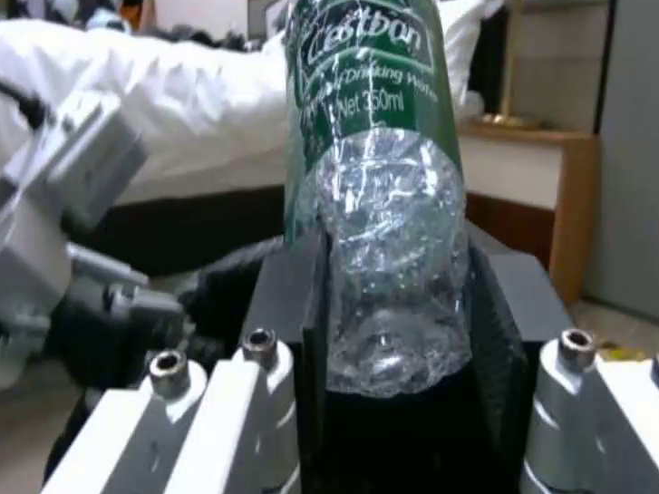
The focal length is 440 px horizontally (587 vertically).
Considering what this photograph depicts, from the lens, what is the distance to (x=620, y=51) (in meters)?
1.295

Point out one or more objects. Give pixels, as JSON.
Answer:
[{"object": "green-label bottle", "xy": [374, 164]}]

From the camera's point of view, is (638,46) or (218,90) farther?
(638,46)

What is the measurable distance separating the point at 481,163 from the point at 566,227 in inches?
11.51

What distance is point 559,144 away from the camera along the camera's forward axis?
47.34 inches

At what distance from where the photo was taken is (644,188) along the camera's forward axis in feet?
4.258

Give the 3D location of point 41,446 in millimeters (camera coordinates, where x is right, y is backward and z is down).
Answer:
(-541, -860, 283)

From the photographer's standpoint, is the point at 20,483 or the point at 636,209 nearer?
the point at 20,483

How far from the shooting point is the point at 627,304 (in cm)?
138.7

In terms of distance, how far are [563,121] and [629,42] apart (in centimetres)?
25.2

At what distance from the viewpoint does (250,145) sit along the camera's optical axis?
3.294 feet

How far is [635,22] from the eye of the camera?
125.7 cm

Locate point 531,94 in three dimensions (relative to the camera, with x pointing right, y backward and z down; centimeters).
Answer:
(71.0, -152.1, -40.1)

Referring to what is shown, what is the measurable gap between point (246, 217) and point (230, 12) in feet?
7.289

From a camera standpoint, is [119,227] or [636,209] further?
[636,209]

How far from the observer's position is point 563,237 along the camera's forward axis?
1.275 m

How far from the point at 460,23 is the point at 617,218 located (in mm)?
725

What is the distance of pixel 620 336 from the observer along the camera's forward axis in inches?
49.60
